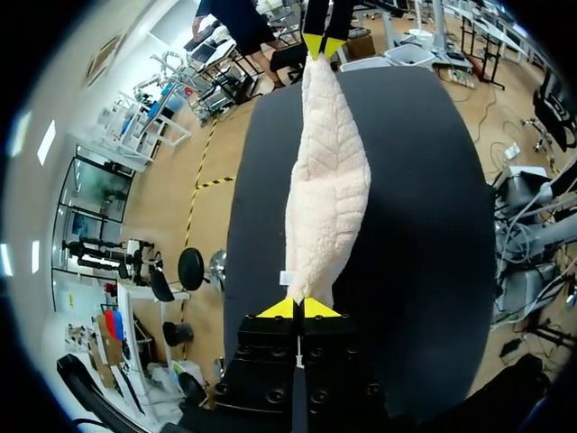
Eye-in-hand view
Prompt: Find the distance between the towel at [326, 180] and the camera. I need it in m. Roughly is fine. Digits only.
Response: 0.14

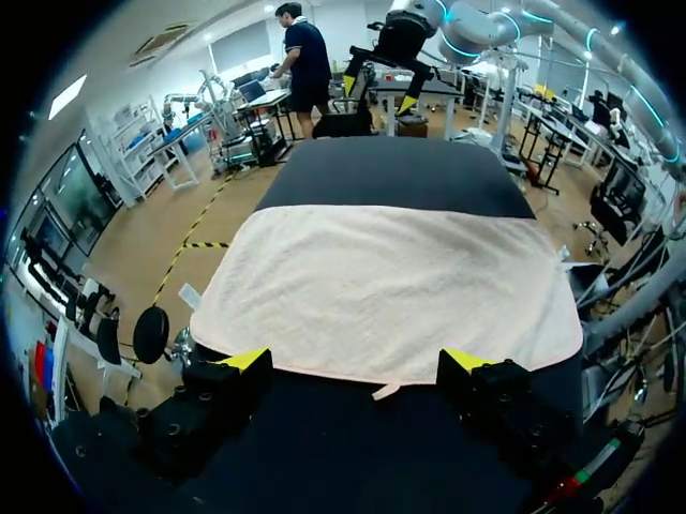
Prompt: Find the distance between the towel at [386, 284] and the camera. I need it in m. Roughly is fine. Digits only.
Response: 0.34

